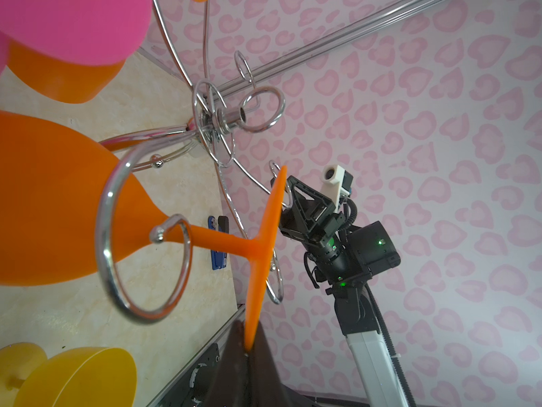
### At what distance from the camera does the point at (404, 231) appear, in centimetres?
69.6

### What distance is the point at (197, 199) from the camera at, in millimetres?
652

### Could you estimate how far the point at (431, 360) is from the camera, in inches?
26.7

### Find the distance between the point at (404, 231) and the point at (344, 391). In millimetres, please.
498

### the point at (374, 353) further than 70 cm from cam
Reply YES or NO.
NO

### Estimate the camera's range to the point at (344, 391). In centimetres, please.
74.0

